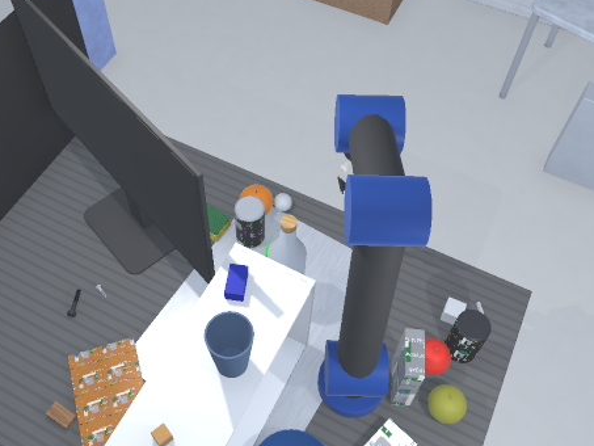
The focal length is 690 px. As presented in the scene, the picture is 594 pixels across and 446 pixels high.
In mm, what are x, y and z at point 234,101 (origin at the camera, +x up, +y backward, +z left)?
(479, -2667, 249)

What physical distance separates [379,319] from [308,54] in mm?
1886

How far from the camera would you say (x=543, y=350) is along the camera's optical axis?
2.179 metres

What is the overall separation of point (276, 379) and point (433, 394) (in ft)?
1.004

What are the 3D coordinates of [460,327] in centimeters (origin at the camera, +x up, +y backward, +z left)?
(-19.8, -135.5, -31.3)

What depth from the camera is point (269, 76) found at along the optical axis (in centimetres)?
274.5

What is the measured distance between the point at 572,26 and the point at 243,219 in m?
1.478

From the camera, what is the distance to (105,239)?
1.552 m

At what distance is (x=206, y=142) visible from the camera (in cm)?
255.5

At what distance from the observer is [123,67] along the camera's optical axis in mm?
2744

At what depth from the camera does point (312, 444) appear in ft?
4.349

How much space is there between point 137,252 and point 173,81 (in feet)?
4.401

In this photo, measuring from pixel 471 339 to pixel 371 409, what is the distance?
0.770 feet

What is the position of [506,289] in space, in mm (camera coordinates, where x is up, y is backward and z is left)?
(-142, -1540, -457)

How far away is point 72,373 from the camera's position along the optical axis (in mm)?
1389

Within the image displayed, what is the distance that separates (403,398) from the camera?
1353 mm

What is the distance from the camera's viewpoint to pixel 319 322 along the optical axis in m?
1.480
